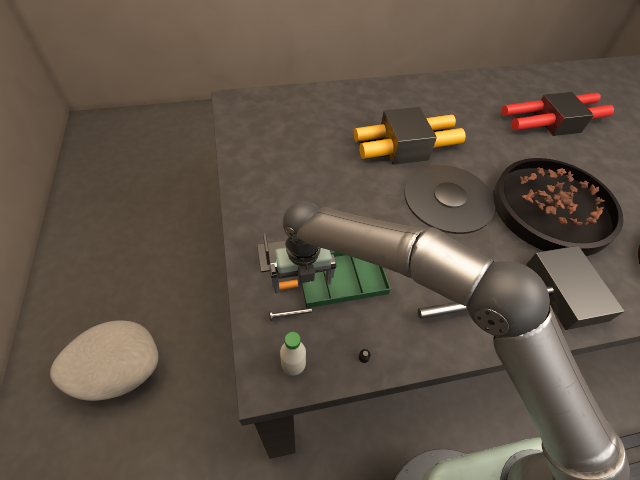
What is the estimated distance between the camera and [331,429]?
1561 mm

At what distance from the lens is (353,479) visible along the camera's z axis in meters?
1.465

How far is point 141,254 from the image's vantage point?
6.560 feet

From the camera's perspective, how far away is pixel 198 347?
1732mm

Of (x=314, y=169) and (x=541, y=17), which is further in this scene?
(x=541, y=17)

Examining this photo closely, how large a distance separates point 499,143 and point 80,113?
2.570m

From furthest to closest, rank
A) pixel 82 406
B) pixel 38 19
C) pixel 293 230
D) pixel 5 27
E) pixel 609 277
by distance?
pixel 38 19, pixel 5 27, pixel 82 406, pixel 609 277, pixel 293 230

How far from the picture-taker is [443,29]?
106.75 inches

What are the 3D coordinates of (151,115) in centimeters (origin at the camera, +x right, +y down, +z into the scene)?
(-111.8, -82.6, 263.9)

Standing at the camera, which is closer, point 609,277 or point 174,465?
point 609,277

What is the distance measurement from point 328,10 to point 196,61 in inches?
34.99

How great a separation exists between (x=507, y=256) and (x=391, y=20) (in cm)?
207.5

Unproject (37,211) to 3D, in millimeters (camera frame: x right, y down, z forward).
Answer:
(-1463, -148, 2060)

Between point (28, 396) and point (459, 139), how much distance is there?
1.913m

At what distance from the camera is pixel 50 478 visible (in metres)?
1.429

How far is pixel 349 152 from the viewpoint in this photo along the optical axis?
135.5 centimetres

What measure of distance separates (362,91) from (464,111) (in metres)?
0.398

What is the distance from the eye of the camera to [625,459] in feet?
1.799

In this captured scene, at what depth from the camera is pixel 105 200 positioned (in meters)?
2.195

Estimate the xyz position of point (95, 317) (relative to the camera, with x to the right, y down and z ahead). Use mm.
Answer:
(-1012, 349, 1793)

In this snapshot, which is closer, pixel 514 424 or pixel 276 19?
pixel 514 424

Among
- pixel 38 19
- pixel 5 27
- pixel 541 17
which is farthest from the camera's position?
pixel 541 17

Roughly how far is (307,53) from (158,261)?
166.9 centimetres
